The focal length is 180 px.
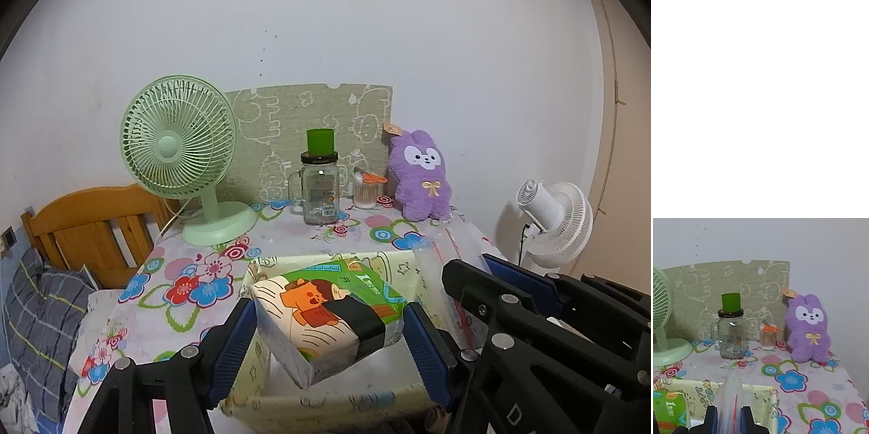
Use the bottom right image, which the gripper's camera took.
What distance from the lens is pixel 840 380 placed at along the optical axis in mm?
425

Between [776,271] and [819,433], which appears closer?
[819,433]

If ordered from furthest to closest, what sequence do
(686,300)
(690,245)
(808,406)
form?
(686,300) > (690,245) > (808,406)

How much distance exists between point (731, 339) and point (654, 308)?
0.22 m

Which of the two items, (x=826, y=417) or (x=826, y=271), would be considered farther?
(x=826, y=271)

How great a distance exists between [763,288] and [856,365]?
0.50m

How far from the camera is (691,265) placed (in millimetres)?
551

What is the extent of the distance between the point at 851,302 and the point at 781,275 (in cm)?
27.3

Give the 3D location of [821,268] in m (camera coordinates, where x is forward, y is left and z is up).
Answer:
(0.564, -0.209, 0.203)

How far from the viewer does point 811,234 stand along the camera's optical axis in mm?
526

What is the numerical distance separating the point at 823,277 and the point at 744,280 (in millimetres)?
268

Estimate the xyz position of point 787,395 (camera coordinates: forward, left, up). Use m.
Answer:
(0.366, -0.062, -0.149)

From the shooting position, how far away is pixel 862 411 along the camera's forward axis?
1.041ft

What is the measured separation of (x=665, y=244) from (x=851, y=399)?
28.42 inches

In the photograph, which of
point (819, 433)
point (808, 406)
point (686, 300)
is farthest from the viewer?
point (686, 300)

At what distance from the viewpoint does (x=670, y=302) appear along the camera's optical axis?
401 millimetres

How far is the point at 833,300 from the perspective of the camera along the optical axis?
1.965 feet

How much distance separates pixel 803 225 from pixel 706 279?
1.236ft

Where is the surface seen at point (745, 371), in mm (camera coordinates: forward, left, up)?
(451, 41, -118)

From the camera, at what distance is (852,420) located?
29.3 cm

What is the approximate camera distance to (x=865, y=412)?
31.4cm

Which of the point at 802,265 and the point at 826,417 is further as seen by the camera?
the point at 802,265

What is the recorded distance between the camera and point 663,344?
50.5 cm
